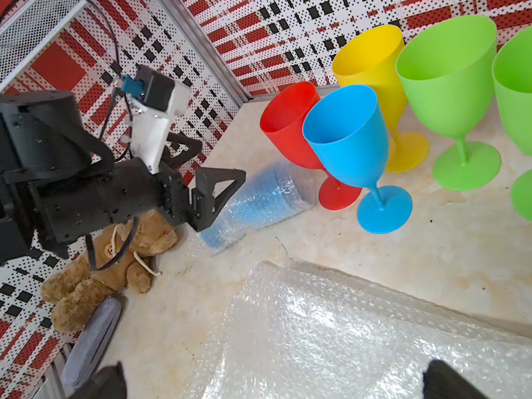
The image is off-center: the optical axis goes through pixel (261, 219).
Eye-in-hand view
Prompt: Give the coordinates of the blue goblet relative to where the fingertips meet when the gripper is closed, in cm, camera axes x right, y down, z forward.
Response: 8.6, -11.5, 21.2

